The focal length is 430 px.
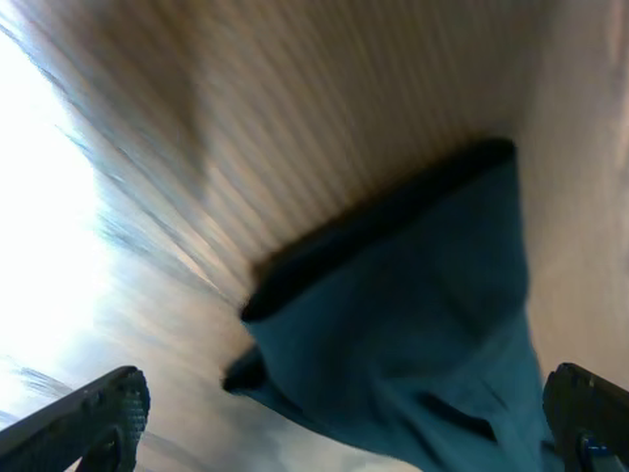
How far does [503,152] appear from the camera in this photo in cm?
16.0

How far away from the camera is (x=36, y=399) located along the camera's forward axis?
0.521ft

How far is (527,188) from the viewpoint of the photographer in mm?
189

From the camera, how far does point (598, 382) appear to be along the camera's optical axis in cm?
7.5

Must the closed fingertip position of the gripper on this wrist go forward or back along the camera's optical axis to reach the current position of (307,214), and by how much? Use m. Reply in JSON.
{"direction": "forward", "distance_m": 0.061}

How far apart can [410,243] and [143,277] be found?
9.5cm

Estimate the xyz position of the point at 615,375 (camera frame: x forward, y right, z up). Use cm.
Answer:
(35.2, 26.5, -12.3)

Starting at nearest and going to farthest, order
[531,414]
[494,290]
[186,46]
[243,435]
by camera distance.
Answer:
[186,46]
[494,290]
[243,435]
[531,414]

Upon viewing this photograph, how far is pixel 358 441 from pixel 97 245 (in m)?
0.161

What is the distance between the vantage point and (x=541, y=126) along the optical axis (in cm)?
17.2

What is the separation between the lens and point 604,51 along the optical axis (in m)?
0.163

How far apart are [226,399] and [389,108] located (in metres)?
0.142

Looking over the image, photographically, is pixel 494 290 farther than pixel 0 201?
Yes

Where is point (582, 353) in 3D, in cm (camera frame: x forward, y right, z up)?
(30.3, 20.1, -8.8)

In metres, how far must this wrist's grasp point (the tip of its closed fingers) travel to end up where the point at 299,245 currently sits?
0.075

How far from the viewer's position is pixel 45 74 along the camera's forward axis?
10.9cm

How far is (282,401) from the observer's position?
187 millimetres

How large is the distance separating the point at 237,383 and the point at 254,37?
5.37 inches

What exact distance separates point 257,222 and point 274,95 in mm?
44

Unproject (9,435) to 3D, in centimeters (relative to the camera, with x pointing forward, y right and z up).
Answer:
(6.6, -4.5, -3.0)

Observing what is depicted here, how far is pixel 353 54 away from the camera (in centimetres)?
13.1

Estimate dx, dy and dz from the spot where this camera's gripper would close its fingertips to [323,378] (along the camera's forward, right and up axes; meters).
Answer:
(0.087, -0.003, -0.027)

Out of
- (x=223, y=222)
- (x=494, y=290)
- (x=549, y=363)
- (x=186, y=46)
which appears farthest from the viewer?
(x=549, y=363)

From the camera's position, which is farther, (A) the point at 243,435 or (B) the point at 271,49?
(A) the point at 243,435

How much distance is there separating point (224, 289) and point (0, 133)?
0.265 feet

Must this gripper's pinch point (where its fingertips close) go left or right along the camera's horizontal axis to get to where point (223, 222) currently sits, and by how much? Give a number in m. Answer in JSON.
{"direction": "left", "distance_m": 0.037}
